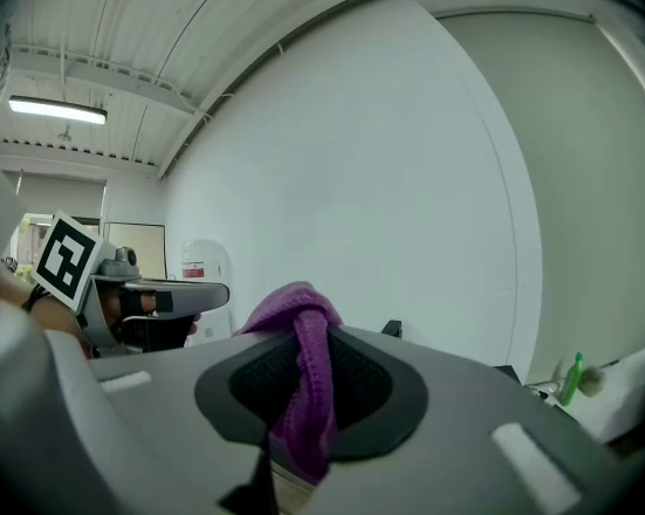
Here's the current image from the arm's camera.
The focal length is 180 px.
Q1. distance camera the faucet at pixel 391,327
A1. 54.9 centimetres

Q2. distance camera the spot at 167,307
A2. 13.6 centimetres

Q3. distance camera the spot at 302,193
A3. 78.3 centimetres

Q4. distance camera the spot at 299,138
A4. 77.7 centimetres

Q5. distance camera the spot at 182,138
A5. 161.5 centimetres

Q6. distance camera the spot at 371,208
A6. 61.9 centimetres

